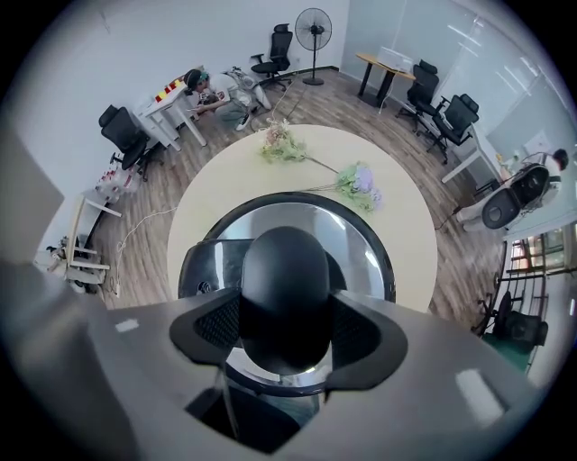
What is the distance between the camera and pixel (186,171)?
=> 147.2 cm or so.
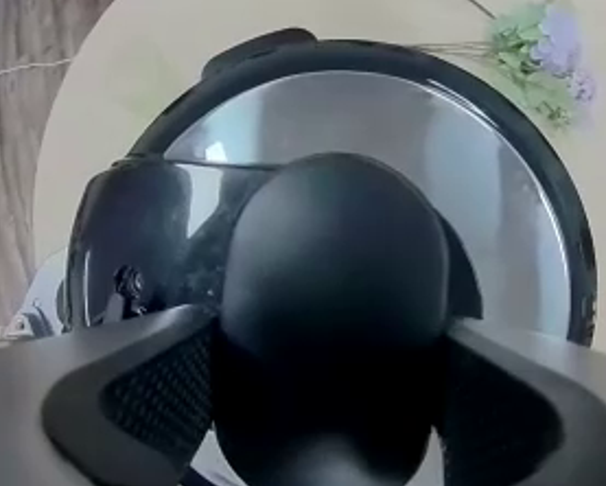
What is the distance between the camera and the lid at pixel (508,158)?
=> 12.6 cm or so.
